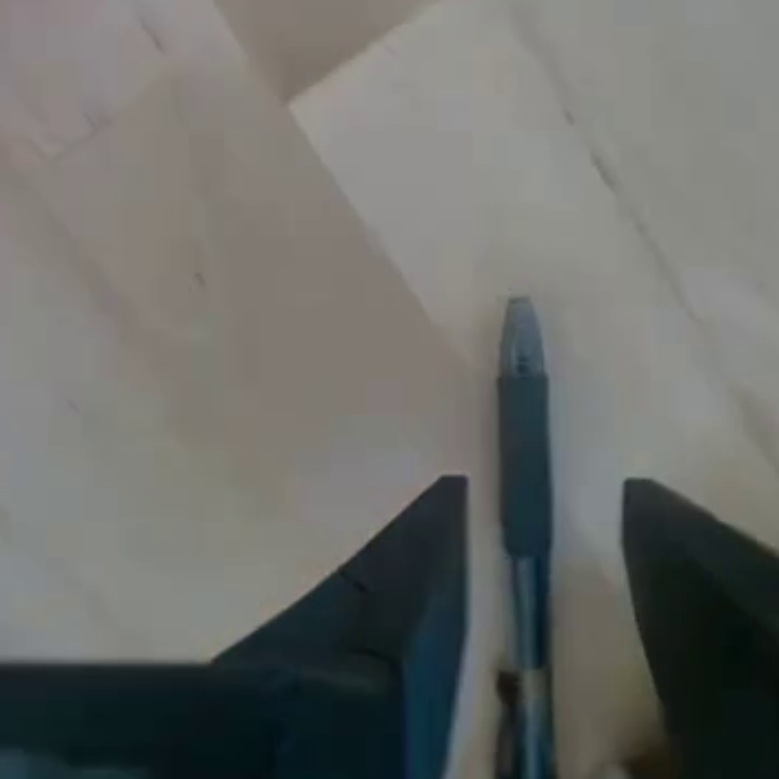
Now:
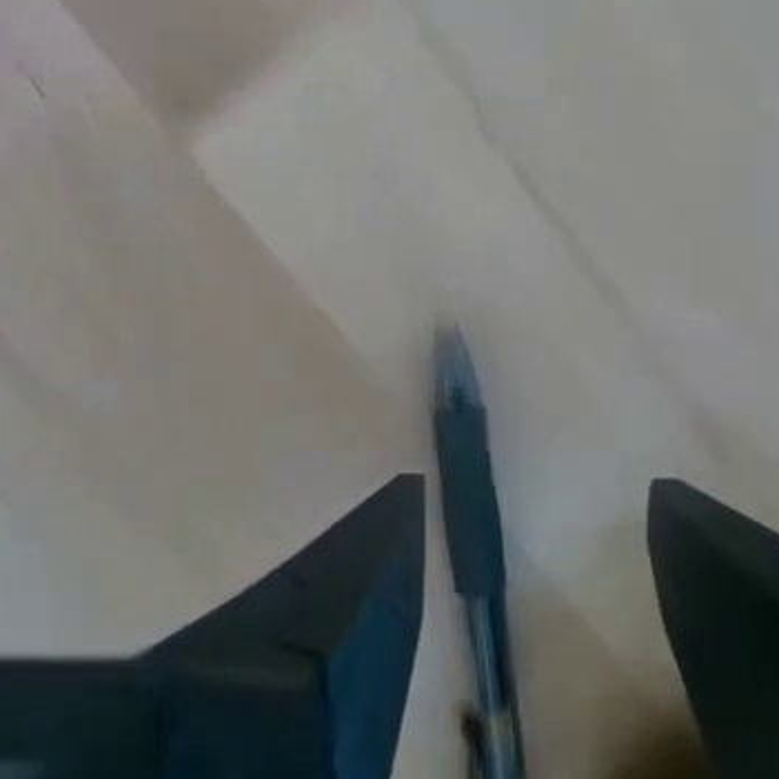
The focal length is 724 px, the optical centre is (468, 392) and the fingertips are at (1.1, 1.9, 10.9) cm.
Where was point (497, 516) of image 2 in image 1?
[549, 480]
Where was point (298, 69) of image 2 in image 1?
[402, 51]
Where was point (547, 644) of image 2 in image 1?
[583, 607]
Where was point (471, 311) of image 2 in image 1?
[540, 289]
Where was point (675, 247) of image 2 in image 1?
[736, 241]
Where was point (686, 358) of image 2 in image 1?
[737, 346]
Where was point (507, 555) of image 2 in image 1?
[555, 518]
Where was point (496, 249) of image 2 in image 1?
[569, 231]
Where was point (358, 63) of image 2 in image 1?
[458, 50]
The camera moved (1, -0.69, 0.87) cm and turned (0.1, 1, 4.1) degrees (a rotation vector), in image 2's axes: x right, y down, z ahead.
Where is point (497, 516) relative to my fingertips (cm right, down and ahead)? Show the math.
Match in image 1: (549, 480)
Lens distortion: small
Corrected for the turn = (549, 480) rotated by (-0.1, -1, -4.1) degrees = (542, 476)
Parallax in x = 542 − 497 = 45 px
Pixels from centre = 542 − 468 = 74 px
Depth = (focal length × move right − pixels from centre × move ahead) / parallax = (724 × 1 − 74 × 0.87) / 45 = (724 − 64.38) / 45 = 659.62 / 45 = 14.7 cm
Right of the camera = (x − centre x) × depth / focal length = (497 − 468) × 14.7 / 724 = 0.6 cm
Down from the camera = (y − centre y) × depth / focal length = (516 − 392) × 14.7 / 724 = 2.5 cm
Offset = (right, down, depth) − fingertips = (0.6, 2.5, 14.7) − (1.1, 1.9, 10.9) = (-0.5, 0.6, 3.8) cm
Between the fingers? no
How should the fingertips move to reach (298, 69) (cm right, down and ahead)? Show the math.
Match in image 1: (402, 51)
Lens distortion: small
Corrected for the turn = (402, 51) rotated by (-0.1, -1, -4.1) degrees = (365, 58)
Parallax in x = 365 − 298 = 67 px
Pixels from centre = 365 − 468 = -103 px
Depth = (focal length × move right − pixels from centre × move ahead) / parallax = (724 × 1 − (-103) × 0.87) / 67 = (724 − (-89.61)) / 67 = 813.61 / 67 = 12.1 cm
Right of the camera = (x − centre x) × depth / focal length = (298 − 468) × 12.1 / 724 = -2.8 cm
Down from the camera = (y − centre y) × depth / focal length = (69 − 392) × 12.1 / 724 = -5.4 cm
Offset = (right, down, depth) − fingertips = (-2.8, -5.4, 12.1) − (1.1, 1.9, 10.9) = (-3.9, -7.3, 1.2) cm
Between the fingers? no
